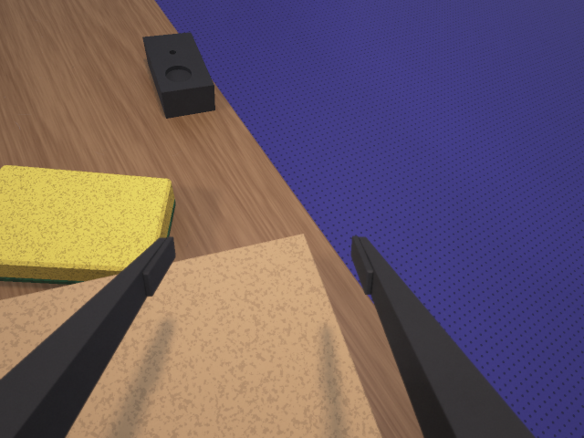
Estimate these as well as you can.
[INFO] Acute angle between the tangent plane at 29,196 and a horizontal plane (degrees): 0
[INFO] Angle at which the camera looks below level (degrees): 57
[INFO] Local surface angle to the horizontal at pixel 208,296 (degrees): 0
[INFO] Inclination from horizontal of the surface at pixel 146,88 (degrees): 0
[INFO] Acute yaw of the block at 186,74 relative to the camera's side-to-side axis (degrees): 67
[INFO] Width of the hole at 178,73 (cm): 2.1
